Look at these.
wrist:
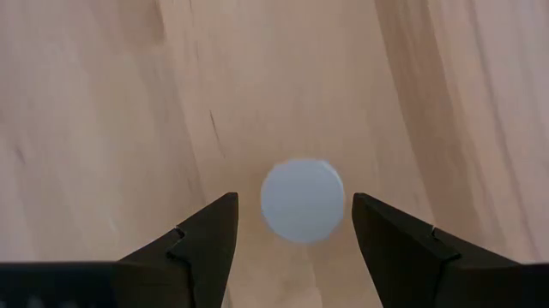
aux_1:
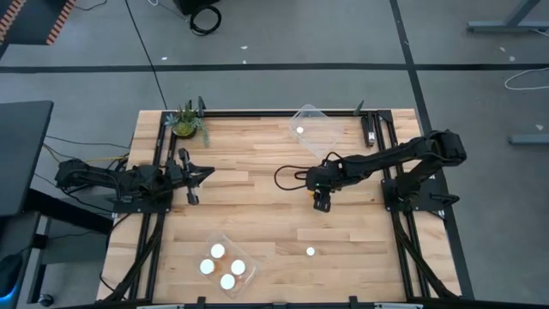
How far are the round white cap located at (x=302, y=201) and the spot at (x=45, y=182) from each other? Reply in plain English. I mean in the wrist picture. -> The actual distance between the round white cap located at (x=302, y=201) and the spot at (x=45, y=182) is close to 5.3 inches.
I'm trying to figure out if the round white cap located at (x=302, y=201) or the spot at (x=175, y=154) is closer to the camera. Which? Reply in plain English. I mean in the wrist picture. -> Of the two, the round white cap located at (x=302, y=201) and the spot at (x=175, y=154), the one nearest the camera is the round white cap located at (x=302, y=201).
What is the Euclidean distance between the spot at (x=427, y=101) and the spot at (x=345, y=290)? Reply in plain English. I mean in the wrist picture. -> The spot at (x=345, y=290) lies at a distance from the spot at (x=427, y=101) of about 4.3 inches.
